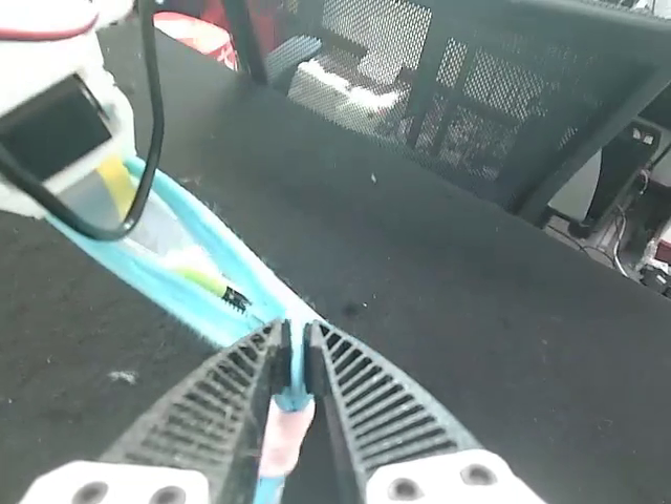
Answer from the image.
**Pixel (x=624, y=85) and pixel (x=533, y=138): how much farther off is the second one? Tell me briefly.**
Around 0.077 meters deeper.

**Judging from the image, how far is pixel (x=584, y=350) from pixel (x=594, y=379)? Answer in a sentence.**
It's about 0.024 meters.

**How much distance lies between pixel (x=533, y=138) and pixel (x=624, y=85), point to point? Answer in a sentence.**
I'd say 0.093 meters.

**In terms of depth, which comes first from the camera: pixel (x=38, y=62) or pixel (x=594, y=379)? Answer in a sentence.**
It looks like pixel (x=38, y=62) is nearer.

